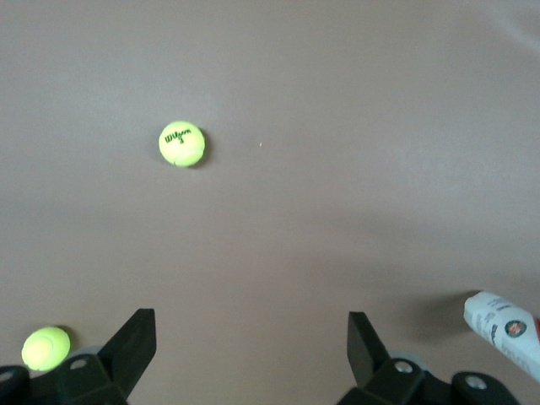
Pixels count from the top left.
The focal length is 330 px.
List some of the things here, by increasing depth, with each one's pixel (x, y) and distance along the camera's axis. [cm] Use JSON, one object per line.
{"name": "white tube", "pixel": [515, 332], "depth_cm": 47.2}
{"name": "yellow tennis ball", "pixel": [181, 143], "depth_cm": 48.2}
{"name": "yellow tennis ball", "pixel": [45, 348], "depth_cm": 53.5}

